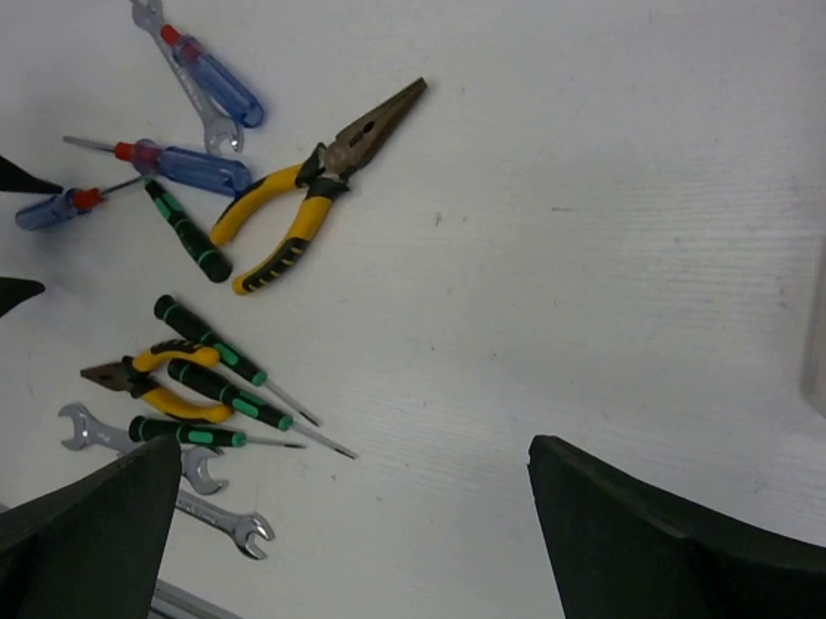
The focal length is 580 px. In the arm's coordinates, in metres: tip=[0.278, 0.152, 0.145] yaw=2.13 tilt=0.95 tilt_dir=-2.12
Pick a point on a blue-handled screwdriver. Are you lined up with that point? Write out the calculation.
Blue-handled screwdriver: pixel (202, 171)
Where the gripper would land if lowered vertically: (525, 398)
Error right in the picture ≈ -0.197 m
Error up in the picture ≈ 0.137 m
Picture right, in the arm's axes = (cos(yaw), sin(yaw)) = (cos(2.13), sin(2.13)) = (-0.531, 0.848)
Picture up, in the arm's axes = (-sin(yaw), cos(yaw)) = (-0.848, -0.531)
Move = error right · picture right + error up · picture up = -0.197 · (-0.531, 0.848) + 0.137 · (-0.848, -0.531) = (-0.012, -0.240) m
Target = tip + move = (0.278, 0.152) + (-0.012, -0.240) = (0.266, -0.088) m
Distance to move = √((-0.012)² + (-0.240)²) = 0.240 m
Lined up (within 0.02 m)? 0.240 ≥ 0.02, so no
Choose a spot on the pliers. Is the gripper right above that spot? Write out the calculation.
Pliers: pixel (330, 166)
Where the gripper would land if lowered vertically: (525, 398)
Error right in the picture ≈ -0.103 m
Error up in the picture ≈ 0.126 m
Picture right, in the arm's axes = (cos(yaw), sin(yaw)) = (cos(2.13), sin(2.13)) = (-0.531, 0.848)
Picture up, in the arm's axes = (-sin(yaw), cos(yaw)) = (-0.848, -0.531)
Move = error right · picture right + error up · picture up = -0.103 · (-0.531, 0.848) + 0.126 · (-0.848, -0.531) = (-0.052, -0.154) m
Target = tip + move = (0.278, 0.152) + (-0.052, -0.154) = (0.226, -0.002) m
Distance to move = √((-0.052)² + (-0.154)²) = 0.163 m
Lined up (within 0.02 m)? 0.163 ≥ 0.02, so no
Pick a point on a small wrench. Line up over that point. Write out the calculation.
Small wrench: pixel (91, 430)
Where the gripper would land if lowered vertically: (525, 398)
Error right in the picture ≈ -0.341 m
Error up in the picture ≈ -0.038 m
Picture right, in the arm's axes = (cos(yaw), sin(yaw)) = (cos(2.13), sin(2.13)) = (-0.531, 0.848)
Picture up, in the arm's axes = (-sin(yaw), cos(yaw)) = (-0.848, -0.531)
Move = error right · picture right + error up · picture up = -0.341 · (-0.531, 0.848) + (-0.038) · (-0.848, -0.531) = (0.213, -0.269) m
Target = tip + move = (0.278, 0.152) + (0.213, -0.269) = (0.491, -0.117) m
Distance to move = √(0.213² + (-0.269)²) = 0.343 m
Already lined up (within 0.02 m)? 0.343 ≥ 0.02, so no
